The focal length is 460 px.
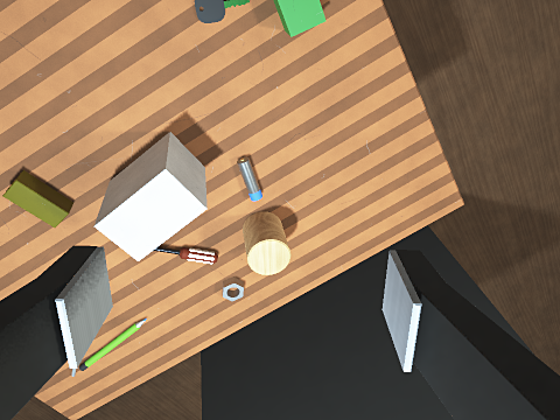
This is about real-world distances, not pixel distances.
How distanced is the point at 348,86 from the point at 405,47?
75.7 centimetres

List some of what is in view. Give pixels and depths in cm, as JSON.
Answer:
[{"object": "screwdriver", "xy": [191, 254], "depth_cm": 54.2}, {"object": "key", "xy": [215, 9], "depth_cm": 42.5}, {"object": "box", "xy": [153, 197], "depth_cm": 41.0}, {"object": "block", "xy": [39, 198], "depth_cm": 46.6}, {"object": "nut", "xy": [232, 293], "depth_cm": 59.2}, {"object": "battery", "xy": [250, 179], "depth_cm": 50.4}]

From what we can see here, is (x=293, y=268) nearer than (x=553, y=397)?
No

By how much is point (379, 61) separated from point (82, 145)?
0.318 metres

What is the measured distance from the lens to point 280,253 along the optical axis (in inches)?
19.76

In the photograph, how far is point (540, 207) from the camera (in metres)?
1.478

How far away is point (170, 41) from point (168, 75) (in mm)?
32

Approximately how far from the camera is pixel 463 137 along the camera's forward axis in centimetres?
130.2

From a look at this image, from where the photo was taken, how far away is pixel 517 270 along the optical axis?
5.264 ft

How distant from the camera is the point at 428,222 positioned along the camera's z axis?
1.943ft

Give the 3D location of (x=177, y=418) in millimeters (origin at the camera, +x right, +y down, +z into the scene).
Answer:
(-378, 771, 1705)

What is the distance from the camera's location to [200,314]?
0.608 m

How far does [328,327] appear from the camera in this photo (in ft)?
3.349

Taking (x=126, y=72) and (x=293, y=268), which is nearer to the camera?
(x=126, y=72)

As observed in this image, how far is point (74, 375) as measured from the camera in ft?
2.031

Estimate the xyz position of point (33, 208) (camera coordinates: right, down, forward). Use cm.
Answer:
(-25.1, -0.2, 47.0)

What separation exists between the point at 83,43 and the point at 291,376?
30.49 inches
